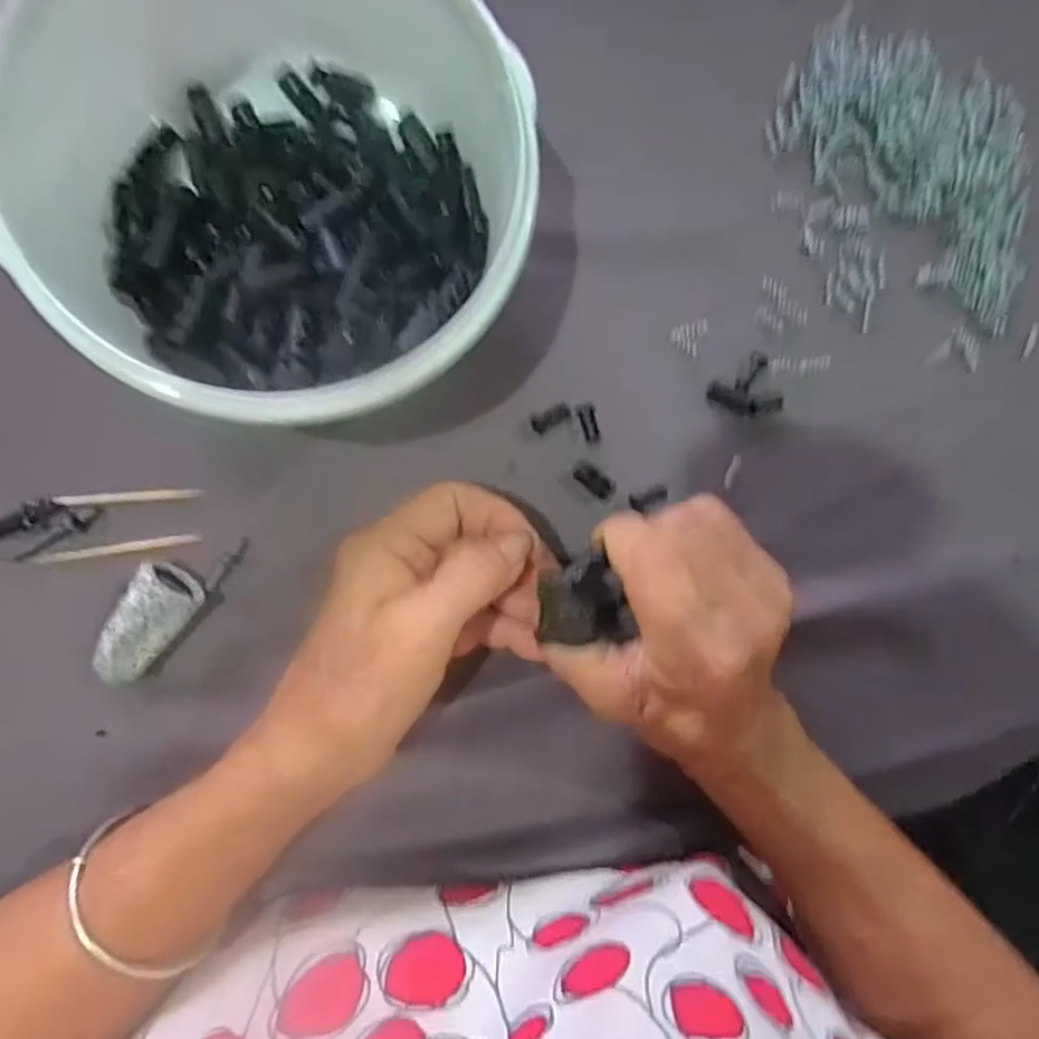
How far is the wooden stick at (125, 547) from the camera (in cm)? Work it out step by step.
Opposite edges: (30, 562), (200, 538)
Actual size ~ 6.7 cm
Size in pixels = sqrt((200 - 30)**2 + (562 - 538)**2) = 172 px
Focal length ~ 700 px
Distance from the camera = focal length * actual size / size in pixels = 700 * 6.7 / 172 = 27.3 cm
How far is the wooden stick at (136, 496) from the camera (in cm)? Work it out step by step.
Opposite edges: (53, 502), (203, 492)
Actual size ~ 5.8 cm
Size in pixels = sqrt((203 - 53)**2 + (502 - 492)**2) = 150 px
Distance from the camera = focal length * actual size / size in pixels = 700 * 5.8 / 150 = 27.1 cm
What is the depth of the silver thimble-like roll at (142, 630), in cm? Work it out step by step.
Opposite edges: (183, 567), (105, 684)
Actual size ~ 5.4 cm
Size in pixels = sqrt((183 - 105)**2 + (684 - 567)**2) = 141 px
Distance from the camera = focal length * actual size / size in pixels = 700 * 5.4 / 141 = 26.8 cm
